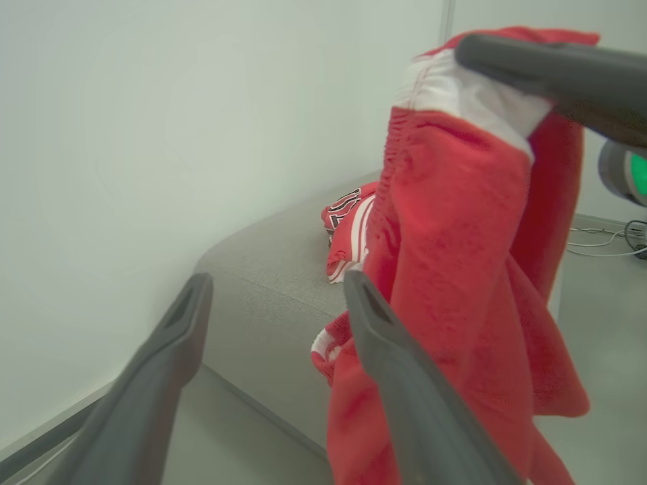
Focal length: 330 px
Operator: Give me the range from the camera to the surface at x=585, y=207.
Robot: 1415 mm
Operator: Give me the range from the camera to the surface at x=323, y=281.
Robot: 460 mm
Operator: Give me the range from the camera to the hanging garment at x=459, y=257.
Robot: 114 mm
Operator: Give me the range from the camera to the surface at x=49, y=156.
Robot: 440 mm
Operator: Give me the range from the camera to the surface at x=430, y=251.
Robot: 116 mm
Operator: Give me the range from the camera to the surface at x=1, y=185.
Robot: 398 mm
